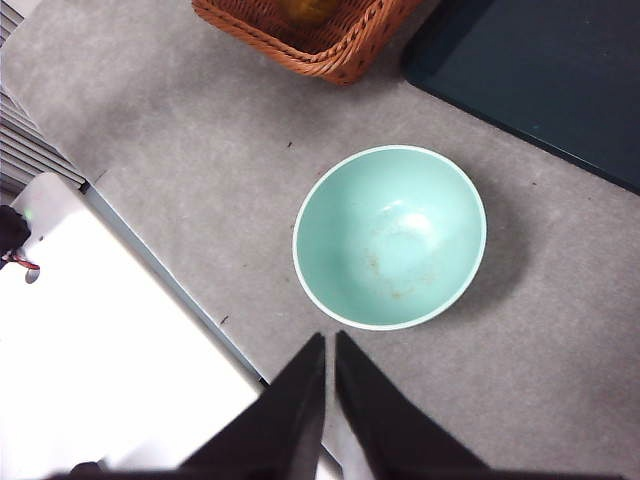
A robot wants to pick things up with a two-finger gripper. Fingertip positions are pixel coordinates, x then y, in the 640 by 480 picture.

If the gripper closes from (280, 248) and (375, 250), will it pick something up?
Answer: Yes

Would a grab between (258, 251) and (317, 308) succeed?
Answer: No

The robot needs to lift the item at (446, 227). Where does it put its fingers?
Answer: [[298, 203], [361, 253]]

